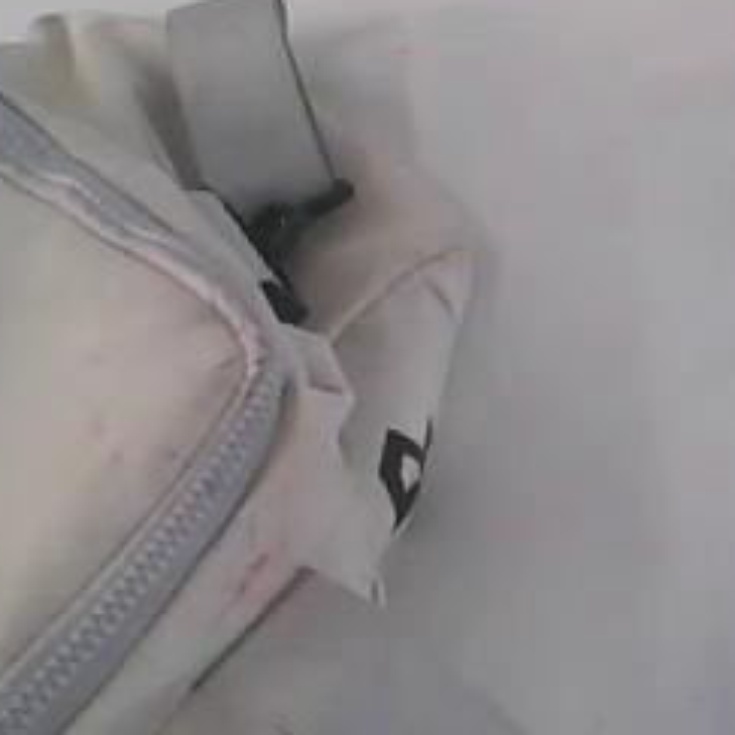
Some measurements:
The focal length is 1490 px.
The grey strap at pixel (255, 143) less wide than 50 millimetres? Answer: yes
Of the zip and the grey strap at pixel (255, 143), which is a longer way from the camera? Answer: Seen from the camera, of the zip and the grey strap at pixel (255, 143) the further one is the grey strap.
